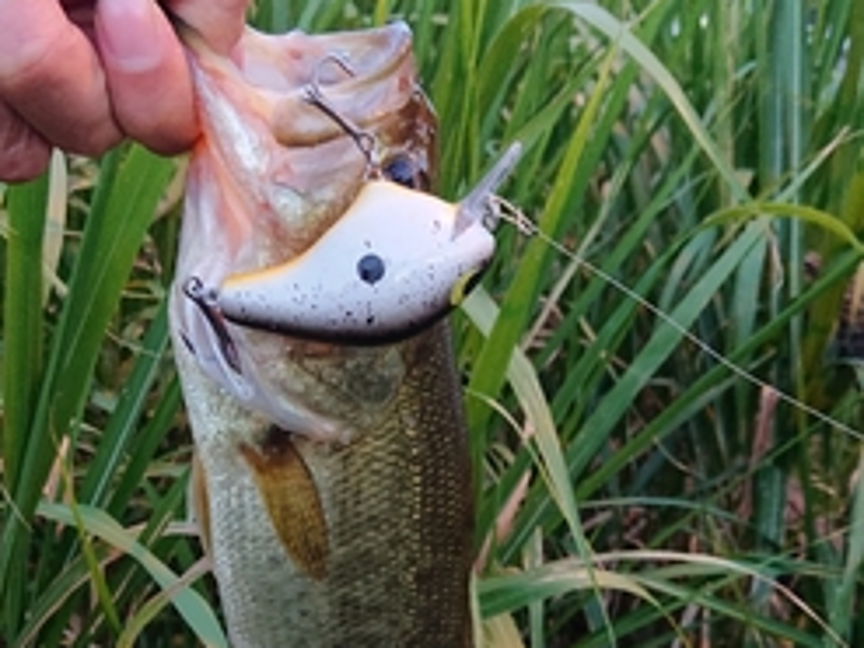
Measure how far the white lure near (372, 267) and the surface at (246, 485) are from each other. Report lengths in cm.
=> 7.8 cm.
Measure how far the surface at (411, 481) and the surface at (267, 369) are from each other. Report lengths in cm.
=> 4.9 cm.
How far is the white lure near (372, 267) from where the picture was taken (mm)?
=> 524 mm.
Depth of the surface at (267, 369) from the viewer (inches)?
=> 22.0 in.
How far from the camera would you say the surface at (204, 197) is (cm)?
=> 56.7 cm.
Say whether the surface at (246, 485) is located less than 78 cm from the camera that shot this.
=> Yes.
